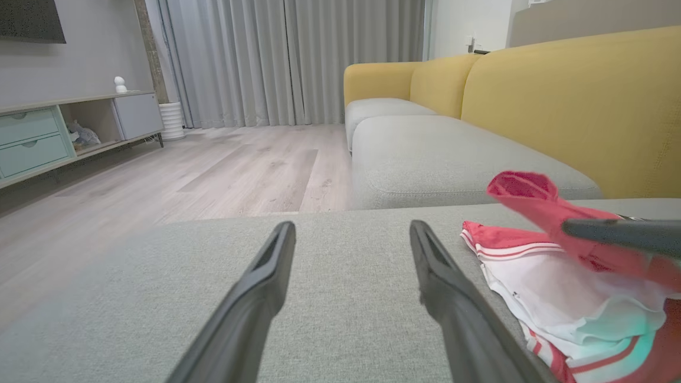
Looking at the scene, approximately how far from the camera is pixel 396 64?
2.62 meters

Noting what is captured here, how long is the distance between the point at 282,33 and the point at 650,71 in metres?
3.30

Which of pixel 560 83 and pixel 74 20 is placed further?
pixel 74 20

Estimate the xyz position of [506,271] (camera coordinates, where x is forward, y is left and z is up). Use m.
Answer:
(0.247, -0.148, -0.071)

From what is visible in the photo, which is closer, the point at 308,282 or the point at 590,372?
the point at 590,372

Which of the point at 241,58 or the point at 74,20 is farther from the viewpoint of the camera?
the point at 241,58

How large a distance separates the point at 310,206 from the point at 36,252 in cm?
106.6

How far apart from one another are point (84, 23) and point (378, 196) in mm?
2851

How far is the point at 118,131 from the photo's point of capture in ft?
7.01

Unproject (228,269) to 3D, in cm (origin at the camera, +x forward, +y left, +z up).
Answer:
(30.7, 12.0, -8.4)

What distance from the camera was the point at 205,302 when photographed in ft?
0.86

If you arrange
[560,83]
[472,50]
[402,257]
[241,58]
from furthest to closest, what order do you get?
[241,58]
[472,50]
[560,83]
[402,257]

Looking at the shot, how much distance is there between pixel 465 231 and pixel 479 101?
48.80 inches

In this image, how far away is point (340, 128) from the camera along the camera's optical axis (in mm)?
3201

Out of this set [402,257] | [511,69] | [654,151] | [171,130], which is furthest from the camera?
[171,130]

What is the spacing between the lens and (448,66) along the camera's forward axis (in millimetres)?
1743

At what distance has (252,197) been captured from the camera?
1473 mm

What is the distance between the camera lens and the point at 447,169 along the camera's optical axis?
66.5 cm

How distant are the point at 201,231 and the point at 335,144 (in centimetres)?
214.1

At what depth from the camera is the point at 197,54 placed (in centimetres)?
330.5

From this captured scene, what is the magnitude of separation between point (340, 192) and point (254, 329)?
141.6cm

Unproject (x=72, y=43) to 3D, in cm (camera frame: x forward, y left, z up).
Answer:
(207.3, 192.4, 106.5)

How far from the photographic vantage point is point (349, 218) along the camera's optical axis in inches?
16.71
